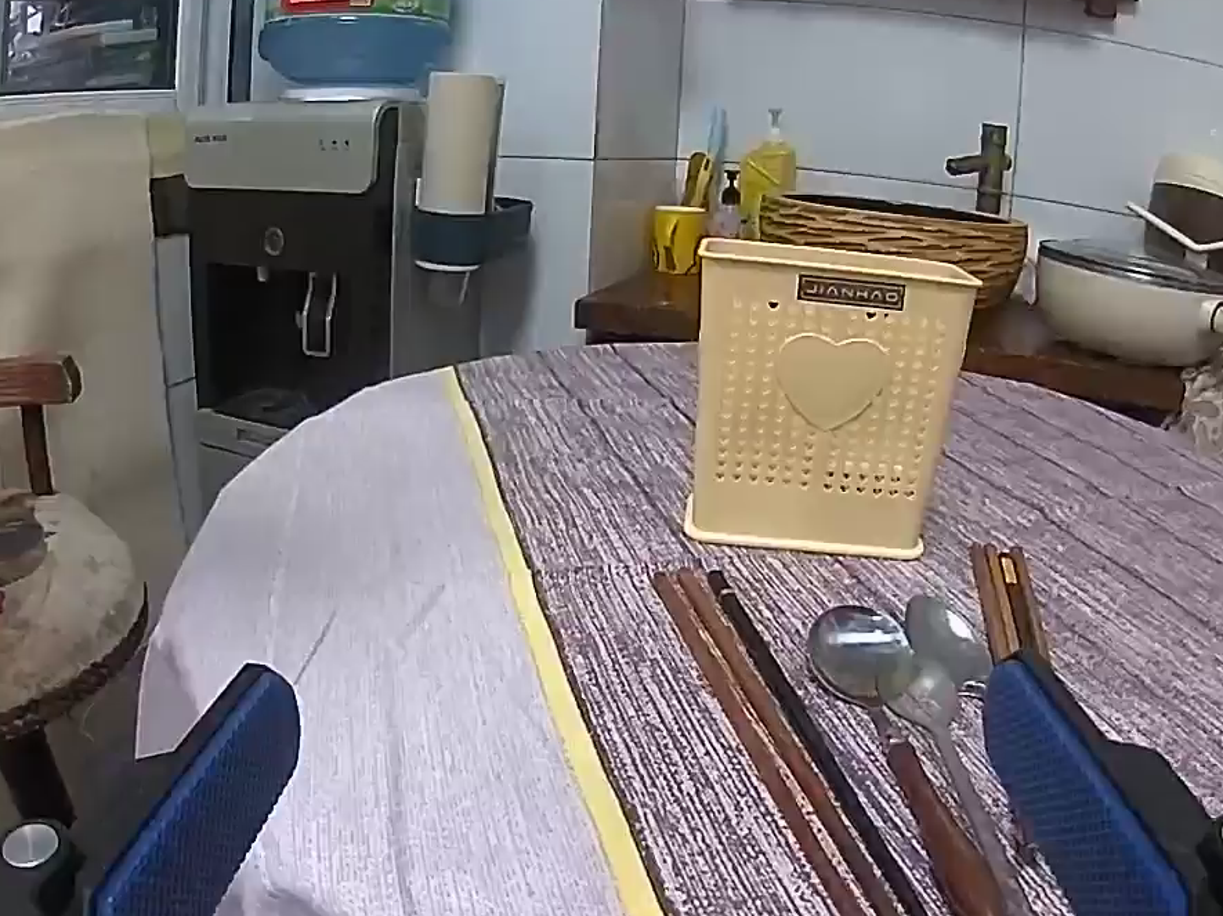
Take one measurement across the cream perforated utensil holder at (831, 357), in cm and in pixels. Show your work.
Physical size ≈ 13.0 cm
Edges: (699, 389), (948, 411)
Size in the image = √((948 - 699)² + (411 - 389)²) = 250 px
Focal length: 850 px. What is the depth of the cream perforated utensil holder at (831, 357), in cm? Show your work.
Depth = focal length × physical size / size in the image = 850 × 13.0 / 250 = 44.2 cm
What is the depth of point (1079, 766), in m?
0.078
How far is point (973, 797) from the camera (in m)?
0.260
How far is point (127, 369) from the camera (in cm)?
95.2
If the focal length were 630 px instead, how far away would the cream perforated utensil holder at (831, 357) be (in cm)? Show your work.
Depth = focal length × physical size / size in the image = 630 × 13.0 / 250 = 32.8 cm
